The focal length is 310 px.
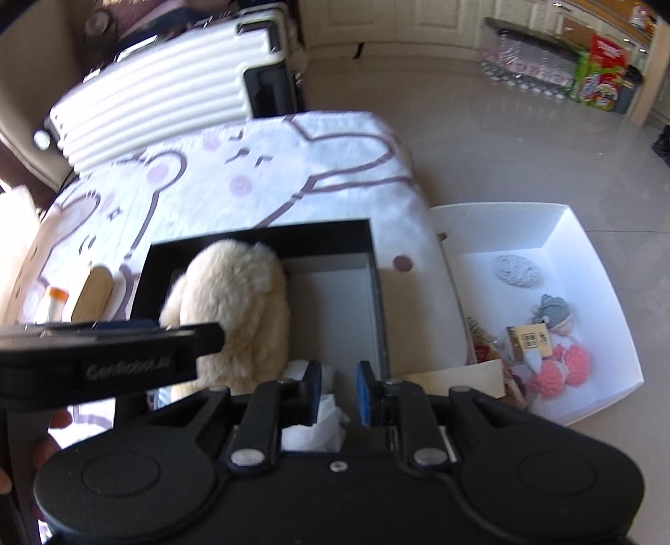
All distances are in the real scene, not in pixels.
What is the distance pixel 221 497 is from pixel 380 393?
0.07 metres

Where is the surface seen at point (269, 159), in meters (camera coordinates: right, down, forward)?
(-0.099, -0.182, 0.397)

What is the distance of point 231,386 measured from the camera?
0.610 feet

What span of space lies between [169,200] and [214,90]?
197 millimetres

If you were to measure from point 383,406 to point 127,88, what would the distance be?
574 mm

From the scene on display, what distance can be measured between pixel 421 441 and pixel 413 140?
0.76 meters

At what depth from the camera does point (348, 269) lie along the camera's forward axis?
293 millimetres

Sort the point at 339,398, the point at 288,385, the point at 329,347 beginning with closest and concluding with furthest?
the point at 288,385
the point at 339,398
the point at 329,347

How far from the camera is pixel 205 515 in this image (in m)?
0.04

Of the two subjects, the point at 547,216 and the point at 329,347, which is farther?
the point at 547,216

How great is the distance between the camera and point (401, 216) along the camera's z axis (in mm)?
332

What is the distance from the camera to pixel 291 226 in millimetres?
246

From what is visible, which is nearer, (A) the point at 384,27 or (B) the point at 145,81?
(B) the point at 145,81

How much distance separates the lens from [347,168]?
0.37 metres

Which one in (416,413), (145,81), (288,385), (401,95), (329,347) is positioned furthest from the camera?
(401,95)

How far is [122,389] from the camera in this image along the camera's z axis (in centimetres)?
8.6

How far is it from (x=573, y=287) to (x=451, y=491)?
513mm

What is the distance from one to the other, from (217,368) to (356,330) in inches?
4.86

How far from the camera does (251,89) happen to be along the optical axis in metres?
0.40

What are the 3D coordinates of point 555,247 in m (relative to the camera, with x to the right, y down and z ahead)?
(0.375, -0.077, 0.450)

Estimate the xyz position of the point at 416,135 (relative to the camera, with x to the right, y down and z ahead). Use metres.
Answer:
(0.189, -0.390, 0.700)

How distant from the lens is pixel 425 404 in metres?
0.08

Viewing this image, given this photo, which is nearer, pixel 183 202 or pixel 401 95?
pixel 183 202
